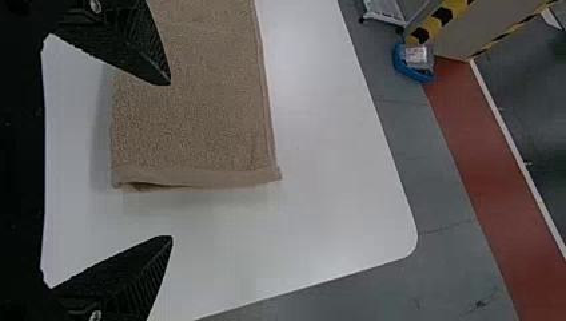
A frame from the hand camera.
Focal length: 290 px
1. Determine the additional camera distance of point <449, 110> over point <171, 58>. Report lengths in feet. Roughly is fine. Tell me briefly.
I'd say 6 feet.
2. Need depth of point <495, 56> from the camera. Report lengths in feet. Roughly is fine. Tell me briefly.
10 feet.
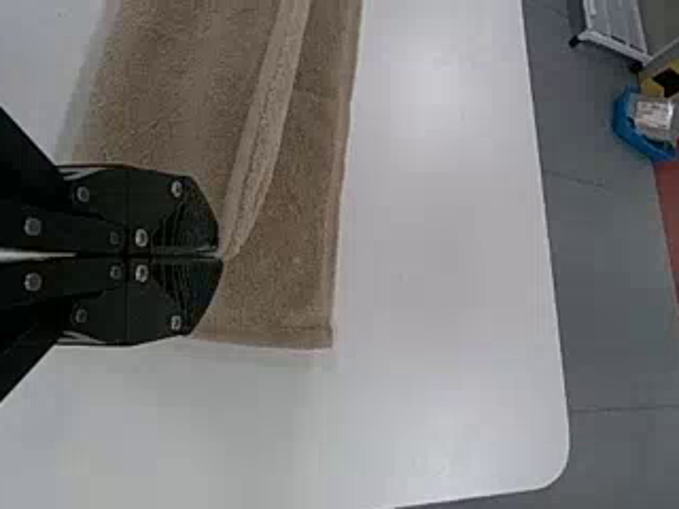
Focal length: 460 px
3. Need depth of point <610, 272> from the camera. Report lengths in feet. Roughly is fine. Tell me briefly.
5 feet.
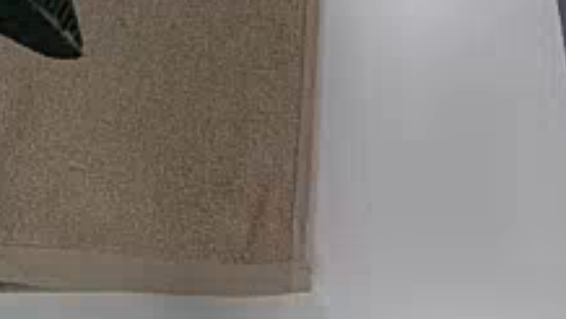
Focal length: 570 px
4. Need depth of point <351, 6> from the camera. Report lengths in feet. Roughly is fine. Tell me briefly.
1 foot.
